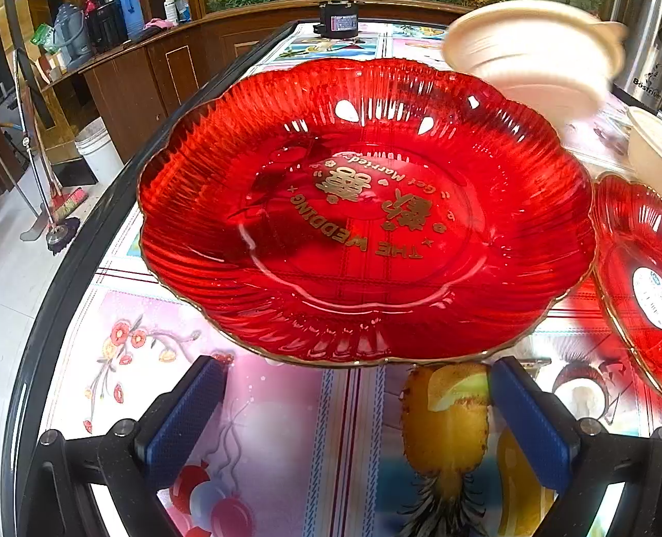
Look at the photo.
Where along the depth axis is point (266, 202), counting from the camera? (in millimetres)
165
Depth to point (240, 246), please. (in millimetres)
143
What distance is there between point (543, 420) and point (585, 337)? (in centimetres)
7.5
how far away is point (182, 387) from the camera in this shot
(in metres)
0.087
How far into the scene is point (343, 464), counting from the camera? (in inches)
3.6
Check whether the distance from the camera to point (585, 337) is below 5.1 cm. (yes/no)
No
